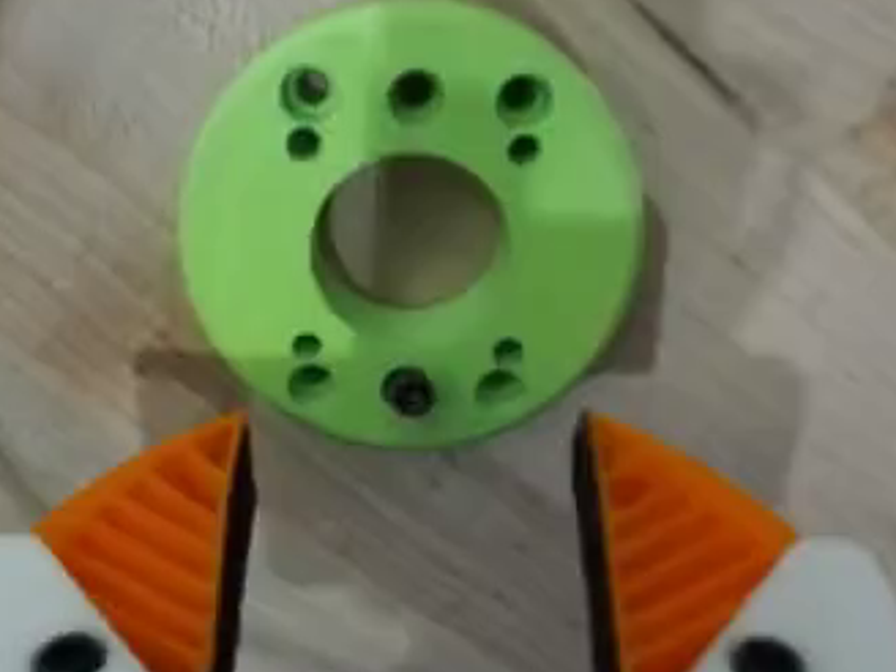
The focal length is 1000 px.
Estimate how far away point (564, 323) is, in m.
0.195
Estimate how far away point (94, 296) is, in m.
0.216
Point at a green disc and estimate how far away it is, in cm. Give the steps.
Location: (413, 75)
Edge pixels: (250, 63), (571, 384)
Size in pixels = √((571 − 250)² + (384 − 63)²) = 454 px
True size ≈ 8.6 cm
Distance = focal length × true size ÷ size in pixels = 1000 × 8.6 ÷ 454 = 18.9 cm
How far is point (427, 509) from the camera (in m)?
0.239
